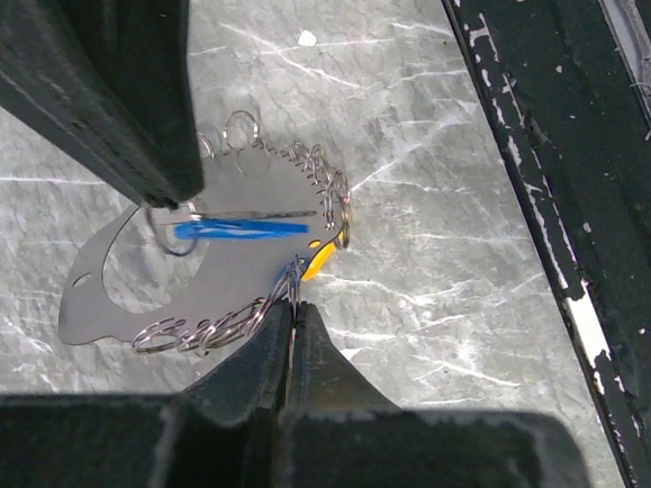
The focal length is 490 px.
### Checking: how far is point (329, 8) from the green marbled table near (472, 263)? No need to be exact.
16 cm

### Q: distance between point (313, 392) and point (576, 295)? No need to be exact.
20 cm

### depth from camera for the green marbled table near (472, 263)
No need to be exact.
25 cm

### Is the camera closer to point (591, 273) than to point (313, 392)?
nope

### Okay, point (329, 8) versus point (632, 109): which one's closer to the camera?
point (632, 109)

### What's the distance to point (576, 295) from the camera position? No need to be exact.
24 cm

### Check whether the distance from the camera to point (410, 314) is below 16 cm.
nope

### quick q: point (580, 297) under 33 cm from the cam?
yep

